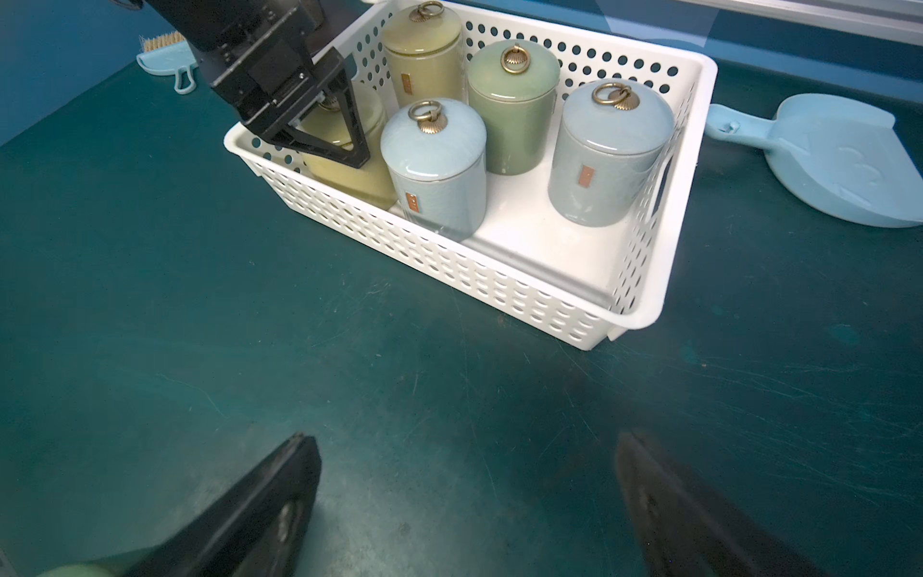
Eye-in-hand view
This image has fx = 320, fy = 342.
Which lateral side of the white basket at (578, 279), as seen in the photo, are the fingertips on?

left

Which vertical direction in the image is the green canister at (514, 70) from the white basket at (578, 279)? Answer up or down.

up

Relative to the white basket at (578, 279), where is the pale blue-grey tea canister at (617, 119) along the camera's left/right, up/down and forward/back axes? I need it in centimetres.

1.2 to the right / 11.1 up / 4.5 back

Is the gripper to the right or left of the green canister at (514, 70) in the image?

left

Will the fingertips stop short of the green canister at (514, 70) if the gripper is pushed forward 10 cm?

yes

